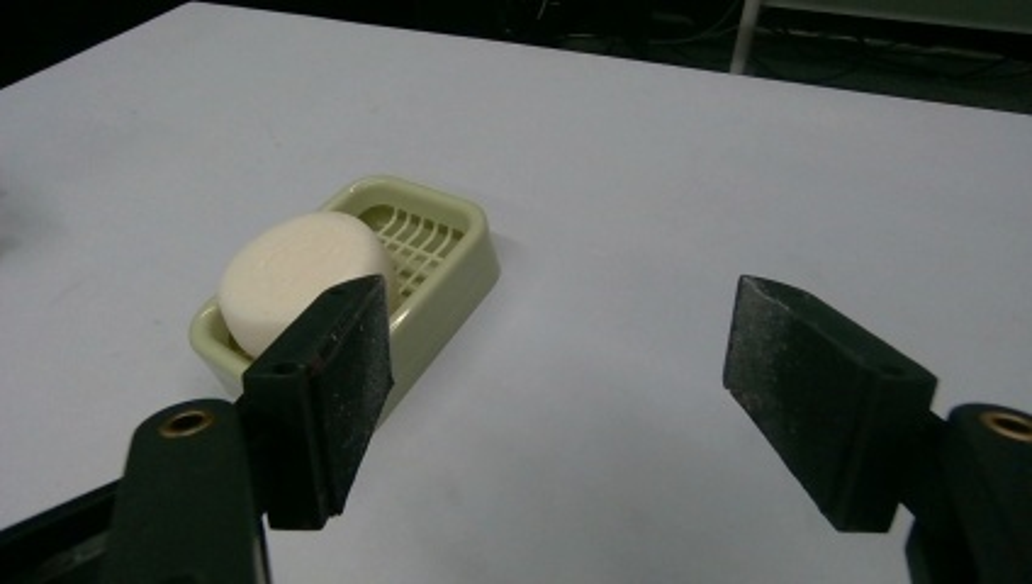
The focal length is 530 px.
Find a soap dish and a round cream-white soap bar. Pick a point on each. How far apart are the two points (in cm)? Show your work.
Soap dish: pixel (427, 225), depth ≈ 26.3 cm
Round cream-white soap bar: pixel (320, 249), depth ≈ 20.6 cm
Gap across the image ≈ 3.6 cm
Depth gap = 26.3 - 20.6 = 5.7 cm
Straight-line distance = √(gap across the image² + depth gap²) = √(3.6² + 5.7²) = 6.7 cm
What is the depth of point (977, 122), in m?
0.30
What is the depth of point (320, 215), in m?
0.22
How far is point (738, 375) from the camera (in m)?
0.10
